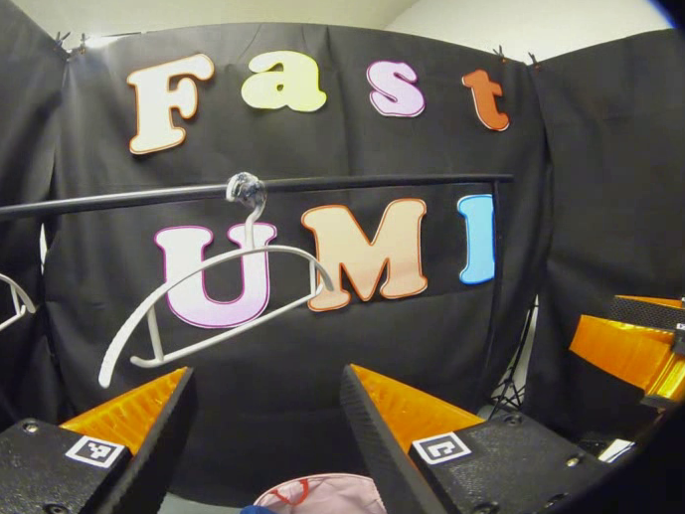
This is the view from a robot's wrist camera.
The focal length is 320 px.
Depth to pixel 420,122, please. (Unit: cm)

around 61.2 centimetres

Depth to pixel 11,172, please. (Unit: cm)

around 34.0 centimetres

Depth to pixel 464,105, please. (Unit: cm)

around 62.4 centimetres

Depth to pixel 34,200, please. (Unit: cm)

around 38.2 centimetres

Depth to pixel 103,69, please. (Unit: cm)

around 41.9 centimetres

